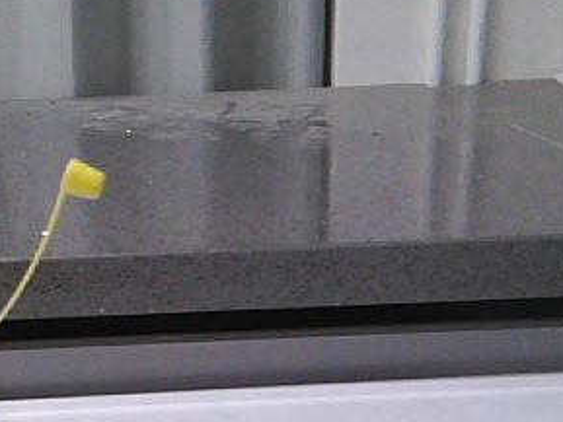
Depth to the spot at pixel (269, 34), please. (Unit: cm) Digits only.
118.7
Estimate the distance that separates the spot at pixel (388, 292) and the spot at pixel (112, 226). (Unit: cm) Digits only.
18.1
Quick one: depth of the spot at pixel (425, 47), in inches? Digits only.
46.7
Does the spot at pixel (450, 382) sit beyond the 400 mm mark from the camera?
yep
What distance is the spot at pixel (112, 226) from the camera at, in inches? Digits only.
24.4
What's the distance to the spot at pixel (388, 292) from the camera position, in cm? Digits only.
59.3
